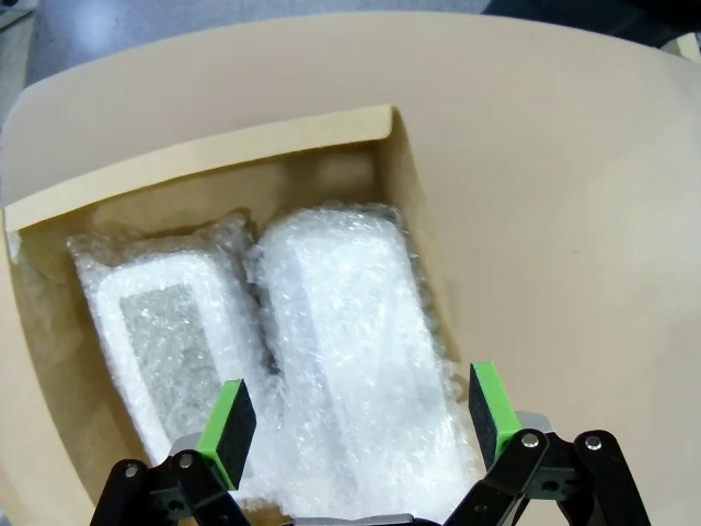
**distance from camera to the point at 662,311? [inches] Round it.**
Around 10 in.

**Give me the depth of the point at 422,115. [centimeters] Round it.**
Roughly 22 cm from the viewpoint.

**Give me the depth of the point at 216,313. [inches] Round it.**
I'd say 7 in.

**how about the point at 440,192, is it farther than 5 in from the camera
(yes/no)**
Yes

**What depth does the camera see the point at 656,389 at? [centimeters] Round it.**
Somewhere near 26 cm.

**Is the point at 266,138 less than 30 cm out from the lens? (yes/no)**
Yes

